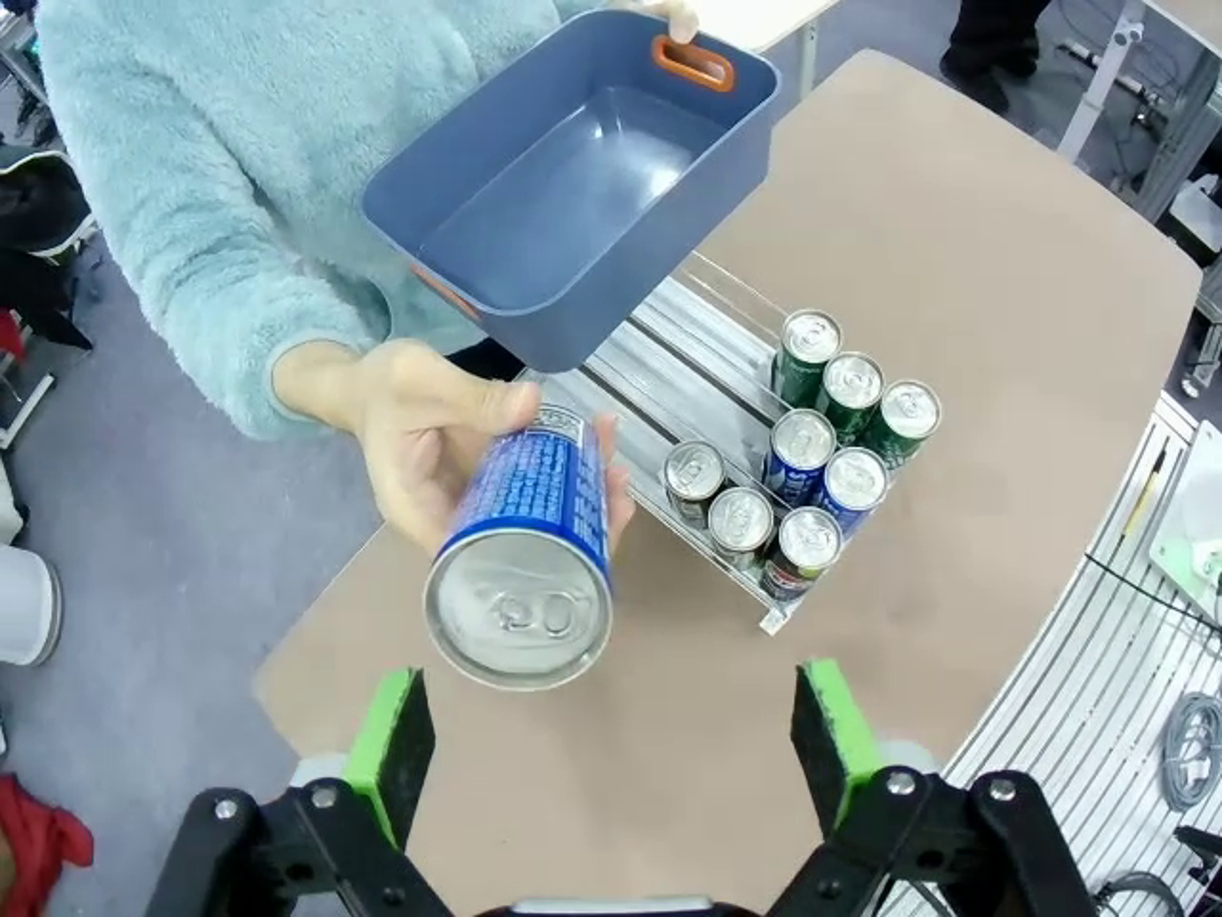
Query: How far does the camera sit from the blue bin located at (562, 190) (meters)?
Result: ~0.524 meters.
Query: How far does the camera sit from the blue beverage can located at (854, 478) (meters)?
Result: ~0.516 meters.
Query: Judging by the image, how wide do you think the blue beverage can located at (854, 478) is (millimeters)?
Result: ~60 millimeters.
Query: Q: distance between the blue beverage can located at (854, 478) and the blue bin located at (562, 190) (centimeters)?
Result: ~32.7 centimeters.
